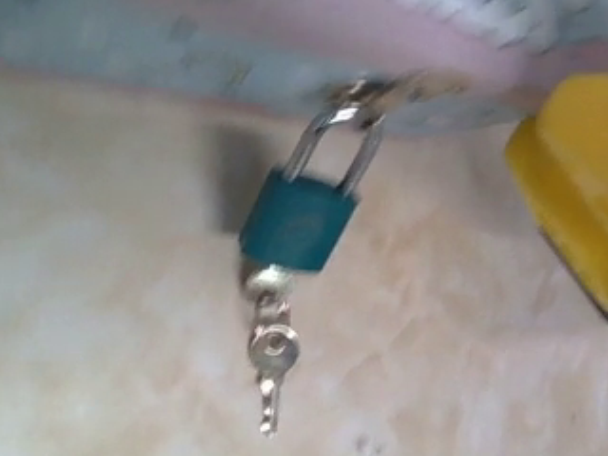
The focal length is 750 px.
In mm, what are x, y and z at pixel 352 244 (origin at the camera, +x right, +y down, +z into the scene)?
(16, 5, 243)

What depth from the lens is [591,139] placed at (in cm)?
15.4

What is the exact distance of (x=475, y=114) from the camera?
0.686ft

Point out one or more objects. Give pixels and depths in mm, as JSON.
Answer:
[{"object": "padlock", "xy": [301, 217], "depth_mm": 193}, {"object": "key", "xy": [270, 354], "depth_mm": 215}]

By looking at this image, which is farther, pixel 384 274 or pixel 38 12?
pixel 384 274

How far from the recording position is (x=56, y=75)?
6.93 inches

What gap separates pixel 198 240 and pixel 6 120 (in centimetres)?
5.5

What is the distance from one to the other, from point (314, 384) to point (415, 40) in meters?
0.117

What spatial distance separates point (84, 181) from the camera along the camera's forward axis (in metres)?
0.180

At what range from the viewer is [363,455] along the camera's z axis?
240 mm

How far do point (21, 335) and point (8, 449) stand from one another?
0.024 m

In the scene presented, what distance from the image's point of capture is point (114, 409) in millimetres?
181

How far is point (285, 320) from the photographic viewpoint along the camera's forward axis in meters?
0.220

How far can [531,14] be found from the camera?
0.596ft

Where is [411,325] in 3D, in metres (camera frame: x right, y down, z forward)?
(0.038, 0.035, 0.262)

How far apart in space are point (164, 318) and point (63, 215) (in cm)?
3.5

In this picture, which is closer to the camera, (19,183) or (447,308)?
(19,183)

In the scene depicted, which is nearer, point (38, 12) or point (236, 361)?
point (38, 12)
